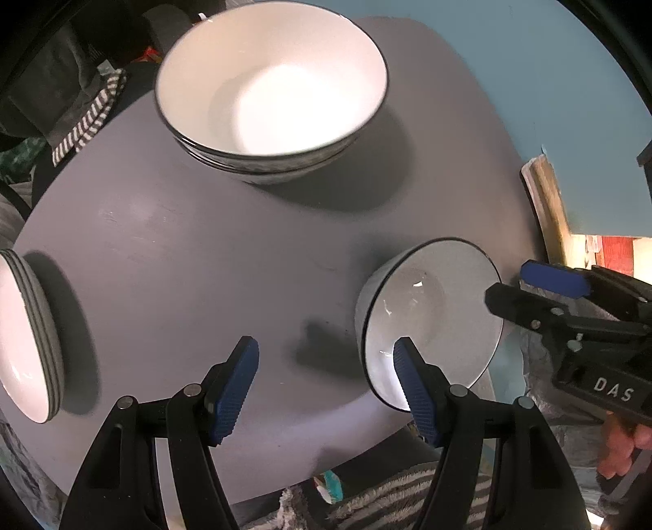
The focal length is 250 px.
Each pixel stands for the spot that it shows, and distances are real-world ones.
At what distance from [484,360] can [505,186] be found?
6.99 inches

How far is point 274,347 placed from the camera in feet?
0.535

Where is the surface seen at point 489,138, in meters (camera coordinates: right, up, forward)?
(0.171, 0.142, 0.188)

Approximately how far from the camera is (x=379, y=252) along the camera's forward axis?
173mm

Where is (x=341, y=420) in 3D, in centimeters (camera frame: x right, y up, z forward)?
(1.4, -11.7, 17.7)

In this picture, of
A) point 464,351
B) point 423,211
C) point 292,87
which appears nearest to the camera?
point 292,87

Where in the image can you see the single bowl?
(440, 293)

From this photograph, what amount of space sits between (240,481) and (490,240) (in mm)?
328

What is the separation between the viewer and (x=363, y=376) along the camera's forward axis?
17.8 centimetres

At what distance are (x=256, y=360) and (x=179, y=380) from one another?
0.325 feet

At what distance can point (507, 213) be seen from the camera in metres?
0.198

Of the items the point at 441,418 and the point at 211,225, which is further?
the point at 211,225

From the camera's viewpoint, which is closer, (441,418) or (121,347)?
(441,418)

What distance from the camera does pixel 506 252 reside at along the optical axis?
0.200m

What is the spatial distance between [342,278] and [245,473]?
0.197 meters

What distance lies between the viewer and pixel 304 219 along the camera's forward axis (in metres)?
0.160

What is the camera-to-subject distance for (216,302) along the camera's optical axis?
15.3 centimetres

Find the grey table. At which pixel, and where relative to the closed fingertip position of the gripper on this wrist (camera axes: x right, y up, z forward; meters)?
(170, 252), offset (-0.103, 0.050, 0.013)

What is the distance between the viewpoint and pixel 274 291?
0.160m
